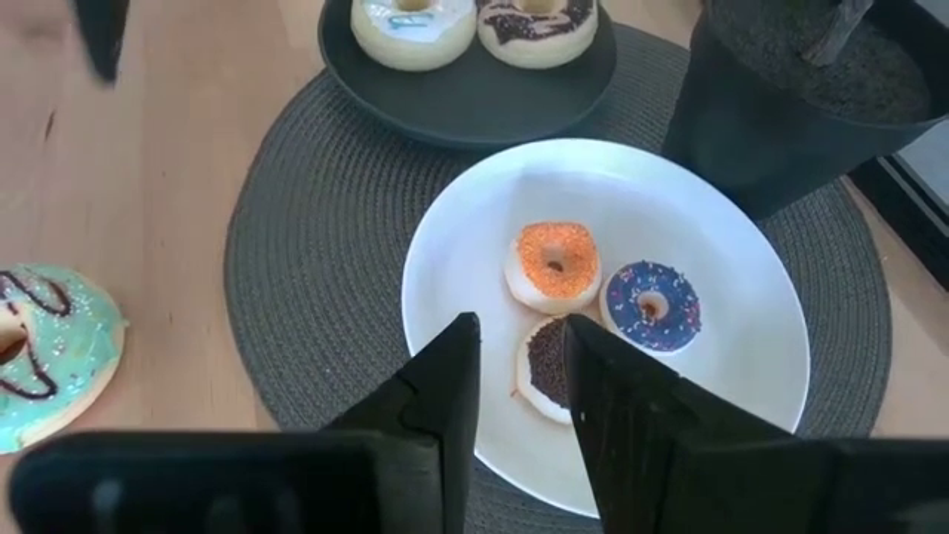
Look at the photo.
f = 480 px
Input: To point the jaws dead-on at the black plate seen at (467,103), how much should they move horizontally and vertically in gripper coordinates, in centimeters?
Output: left 1.6 cm; up 4.5 cm
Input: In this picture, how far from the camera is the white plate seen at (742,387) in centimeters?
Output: roughly 22.9 cm
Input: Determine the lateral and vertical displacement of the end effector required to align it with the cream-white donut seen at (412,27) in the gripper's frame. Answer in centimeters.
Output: left 4.9 cm; up 9.0 cm
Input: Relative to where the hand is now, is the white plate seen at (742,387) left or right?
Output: right
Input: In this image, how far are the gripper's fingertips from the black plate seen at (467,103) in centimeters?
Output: roughly 23.8 cm
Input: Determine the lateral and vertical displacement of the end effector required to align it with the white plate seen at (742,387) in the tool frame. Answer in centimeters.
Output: right 11.8 cm; down 8.0 cm
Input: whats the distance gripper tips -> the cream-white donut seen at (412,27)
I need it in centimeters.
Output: roughly 25.2 cm
